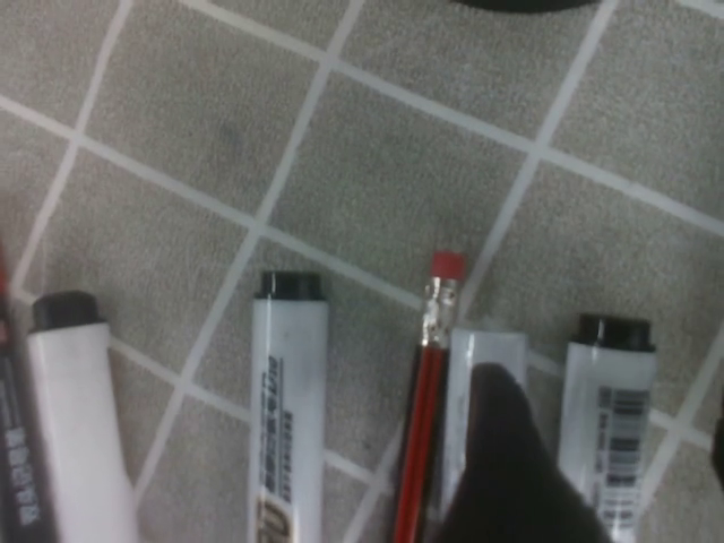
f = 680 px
Prompt: Does the spot at pixel x=198, y=413 lie farther from the camera than the barcode at pixel x=604, y=396? Answer yes or no.
Response: Yes

Prompt: What's the distance to the red pencil at pixel x=424, y=430 from the camera position, in cm?
Response: 14.8 centimeters

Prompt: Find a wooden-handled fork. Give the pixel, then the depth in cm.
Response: I can't see the wooden-handled fork here.

